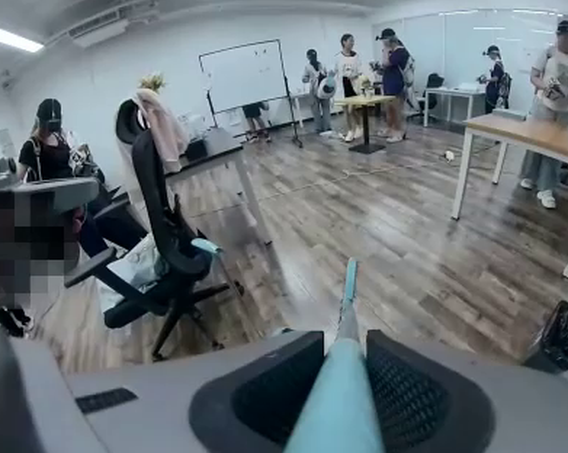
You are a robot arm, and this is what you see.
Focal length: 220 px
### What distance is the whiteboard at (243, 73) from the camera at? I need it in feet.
10.1 feet.

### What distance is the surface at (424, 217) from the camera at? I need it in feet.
4.8 feet.

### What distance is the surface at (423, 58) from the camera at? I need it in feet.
11.3 feet.

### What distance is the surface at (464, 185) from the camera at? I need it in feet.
3.8 feet.

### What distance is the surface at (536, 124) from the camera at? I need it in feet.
2.5 feet.

